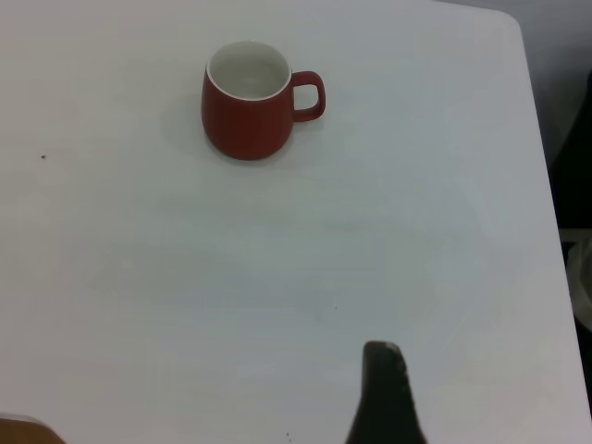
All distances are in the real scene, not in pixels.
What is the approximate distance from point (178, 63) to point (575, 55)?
0.596 metres

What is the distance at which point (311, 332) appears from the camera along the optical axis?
48.2 cm

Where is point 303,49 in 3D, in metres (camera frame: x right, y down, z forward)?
(0.015, -0.206, 0.655)

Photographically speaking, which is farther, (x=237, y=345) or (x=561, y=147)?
(x=561, y=147)

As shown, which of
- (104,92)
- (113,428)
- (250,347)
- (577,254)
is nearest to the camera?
(113,428)

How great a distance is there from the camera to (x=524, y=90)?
2.114 feet

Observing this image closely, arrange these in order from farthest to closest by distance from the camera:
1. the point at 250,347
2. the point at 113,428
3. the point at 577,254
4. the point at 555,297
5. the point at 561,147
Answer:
the point at 561,147 > the point at 577,254 > the point at 555,297 > the point at 250,347 > the point at 113,428

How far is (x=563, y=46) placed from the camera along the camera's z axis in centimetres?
83.4

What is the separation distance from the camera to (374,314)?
49.4 cm

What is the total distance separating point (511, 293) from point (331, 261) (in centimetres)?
16.5

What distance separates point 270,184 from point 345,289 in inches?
5.15

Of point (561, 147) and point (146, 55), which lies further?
point (561, 147)

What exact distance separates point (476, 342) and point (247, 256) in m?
0.214

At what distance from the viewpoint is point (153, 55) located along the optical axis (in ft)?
2.078

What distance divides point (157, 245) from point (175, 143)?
11.8 cm

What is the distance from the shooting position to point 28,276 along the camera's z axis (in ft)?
1.614

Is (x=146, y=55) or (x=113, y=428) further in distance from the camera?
(x=146, y=55)

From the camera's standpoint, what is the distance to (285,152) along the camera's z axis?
578 mm

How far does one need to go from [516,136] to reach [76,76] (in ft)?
1.566

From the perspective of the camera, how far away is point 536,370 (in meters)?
0.477

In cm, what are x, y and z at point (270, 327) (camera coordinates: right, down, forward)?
(-1.7, 8.7, 48.2)

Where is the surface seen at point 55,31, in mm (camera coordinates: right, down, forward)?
(-266, -221, 643)

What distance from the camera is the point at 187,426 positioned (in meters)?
0.437
